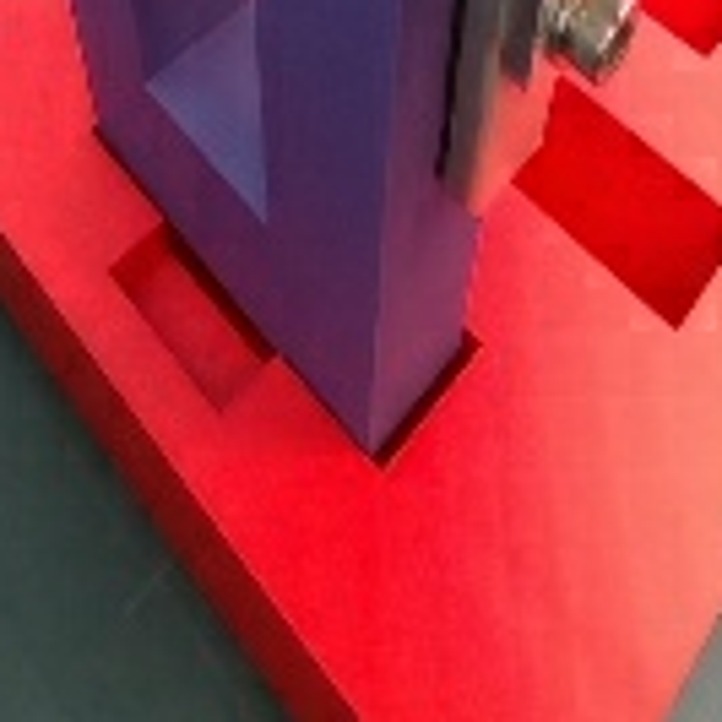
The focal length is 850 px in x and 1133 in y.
Q1. Order point [35, 35] and point [404, 453] by distance to the camera: which is closest?
A1. point [404, 453]

Q2. Order point [567, 409] and point [442, 247] by distance to the camera: which is closest?
A2. point [442, 247]

Q3. Order point [67, 561] and point [339, 708] by distance to the camera: which is closest?
A3. point [339, 708]

Q4. Say the depth of point [171, 2].
A4. 17.4 cm

